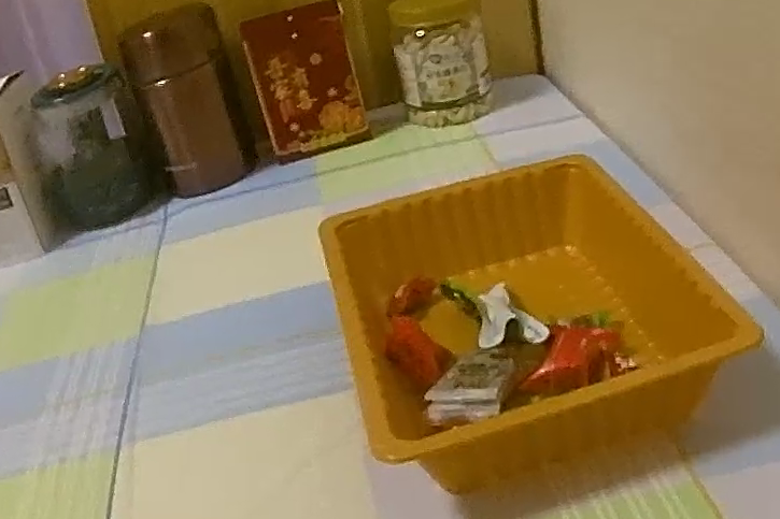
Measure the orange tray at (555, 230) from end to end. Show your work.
Actual span ≈ 21.1 cm
Edges: (353, 367), (699, 266)
Span in the image = √((699 - 353)² + (367 - 266)²) = 360 px
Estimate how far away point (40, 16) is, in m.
1.416
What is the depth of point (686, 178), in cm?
63.7
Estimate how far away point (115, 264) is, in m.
0.735
